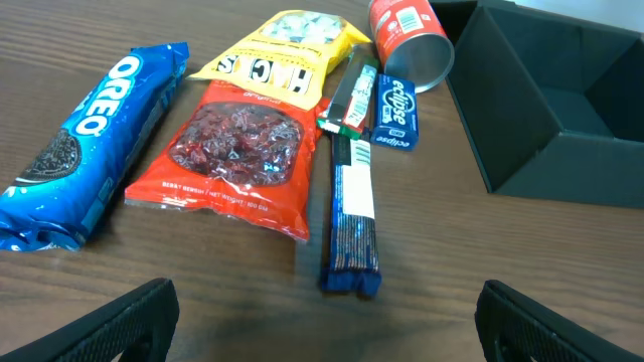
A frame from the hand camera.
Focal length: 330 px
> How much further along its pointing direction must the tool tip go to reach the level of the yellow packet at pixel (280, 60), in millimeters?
226 mm
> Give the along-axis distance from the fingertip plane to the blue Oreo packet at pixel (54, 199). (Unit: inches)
3.0 in
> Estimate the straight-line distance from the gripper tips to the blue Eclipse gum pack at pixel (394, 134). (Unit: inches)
8.1 in
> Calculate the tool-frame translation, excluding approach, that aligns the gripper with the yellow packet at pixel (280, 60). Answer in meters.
0.037 m left and 0.042 m up
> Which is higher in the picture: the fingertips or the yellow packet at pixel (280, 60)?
the yellow packet at pixel (280, 60)
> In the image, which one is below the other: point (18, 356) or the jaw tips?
point (18, 356)
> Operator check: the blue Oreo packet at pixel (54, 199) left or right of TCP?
left
